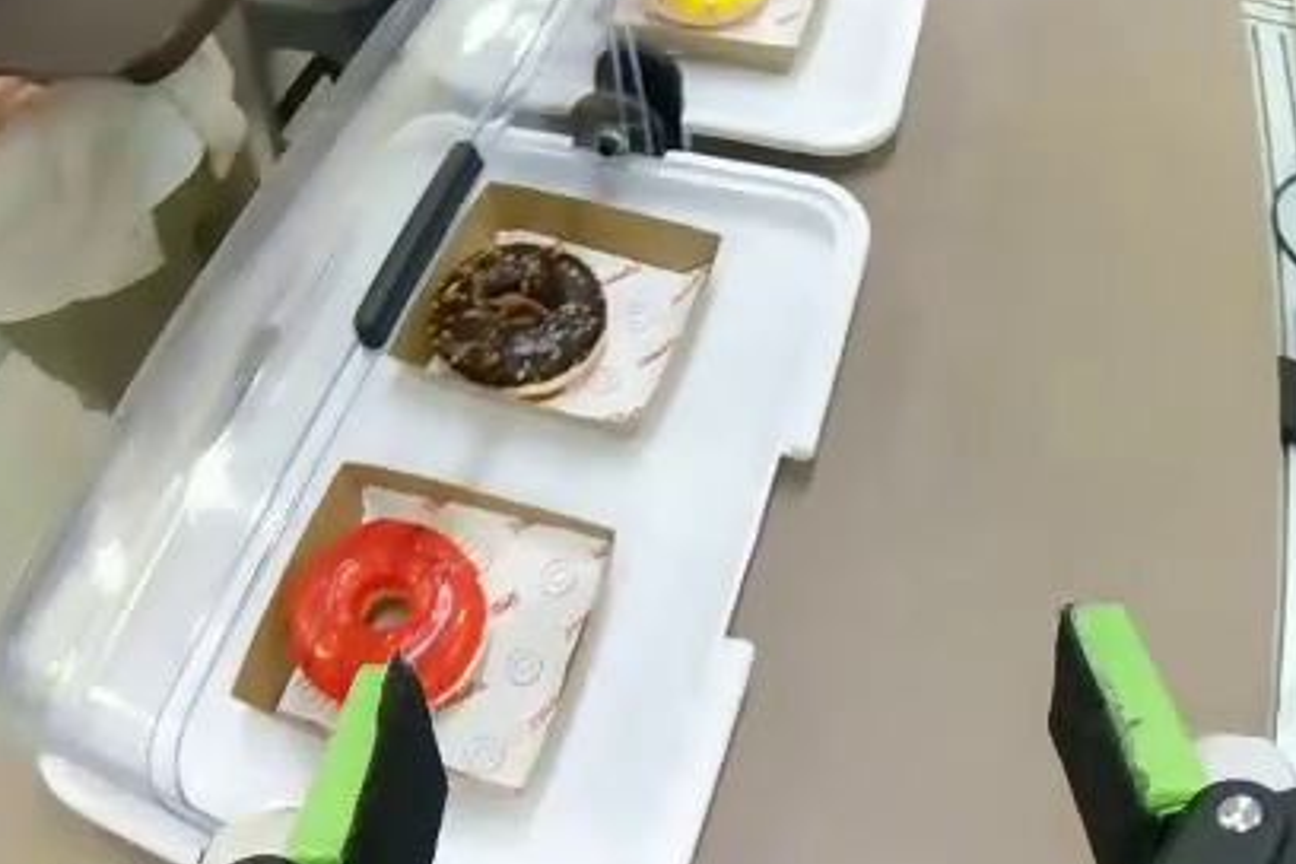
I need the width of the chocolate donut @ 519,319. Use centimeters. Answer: 9.1 cm
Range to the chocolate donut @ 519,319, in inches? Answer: 23.3 in
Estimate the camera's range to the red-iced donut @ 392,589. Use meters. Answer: 0.505 m
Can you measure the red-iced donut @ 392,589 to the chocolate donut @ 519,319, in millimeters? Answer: 159 mm
